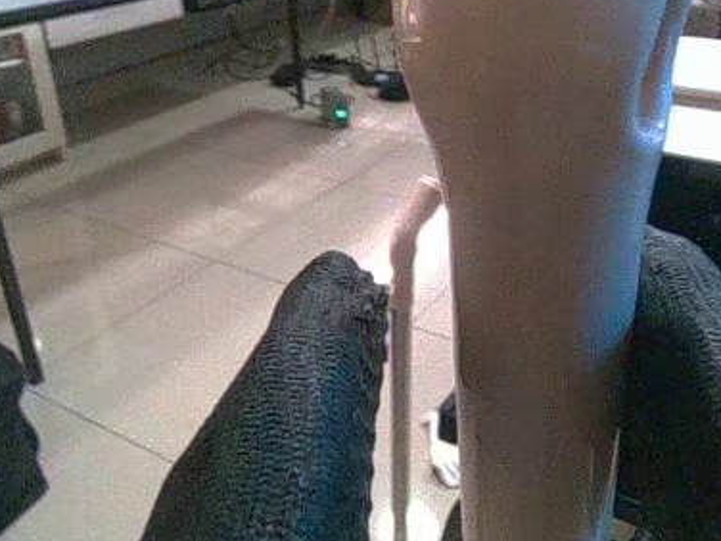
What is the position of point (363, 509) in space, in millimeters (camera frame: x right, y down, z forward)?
(0, 24, 80)

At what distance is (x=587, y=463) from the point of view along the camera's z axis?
0.087 m

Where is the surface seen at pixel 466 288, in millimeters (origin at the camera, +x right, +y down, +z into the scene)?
(11, 2, 79)

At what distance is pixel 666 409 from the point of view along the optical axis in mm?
72

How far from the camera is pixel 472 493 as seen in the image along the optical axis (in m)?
0.098

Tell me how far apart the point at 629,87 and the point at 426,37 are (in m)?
0.019

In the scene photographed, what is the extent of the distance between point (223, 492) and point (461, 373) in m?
0.031

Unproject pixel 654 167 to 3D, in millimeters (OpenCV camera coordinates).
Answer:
(28, -10, 71)

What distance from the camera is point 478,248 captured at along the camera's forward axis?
0.075 meters

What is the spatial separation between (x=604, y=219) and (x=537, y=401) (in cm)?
2.2

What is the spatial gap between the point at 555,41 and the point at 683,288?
3.0 centimetres

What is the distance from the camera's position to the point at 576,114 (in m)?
0.066

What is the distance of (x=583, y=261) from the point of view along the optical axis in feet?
0.236

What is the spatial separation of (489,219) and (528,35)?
0.018m

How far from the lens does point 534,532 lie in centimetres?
9.4

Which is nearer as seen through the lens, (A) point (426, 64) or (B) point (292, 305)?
(A) point (426, 64)

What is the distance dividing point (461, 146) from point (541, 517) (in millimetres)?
48

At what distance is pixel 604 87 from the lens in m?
0.065

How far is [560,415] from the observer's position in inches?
3.22
